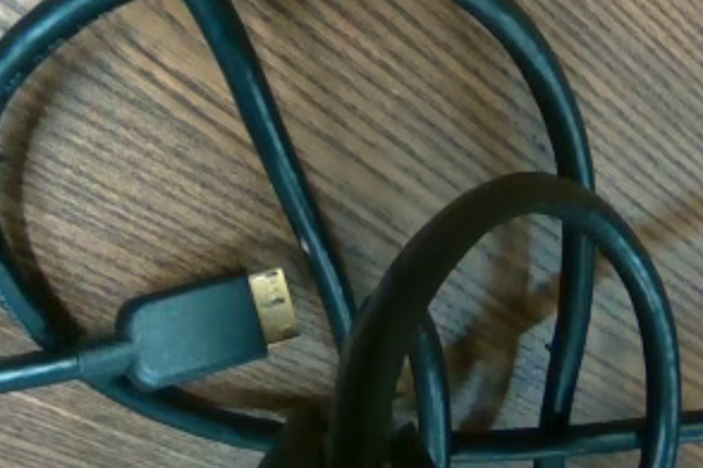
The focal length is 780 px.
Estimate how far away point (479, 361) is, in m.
0.152
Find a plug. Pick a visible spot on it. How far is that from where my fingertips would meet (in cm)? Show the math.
Where the fingertips would meet: pixel (349, 448), depth ≈ 9.5 cm
Plug: pixel (202, 328), depth ≈ 12.4 cm
Forward = object depth − fingertip depth = 12.4 − 9.5 = 2.9 cm
Right of the fingertips ≈ -2.4 cm
Down from the fingertips ≈ -0.9 cm
Distance = √(forward² + right² + down²) = √(2.9² + (-2.4)² + (-0.9)²) = 3.9 cm
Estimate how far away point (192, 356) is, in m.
0.124
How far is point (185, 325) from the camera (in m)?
0.124
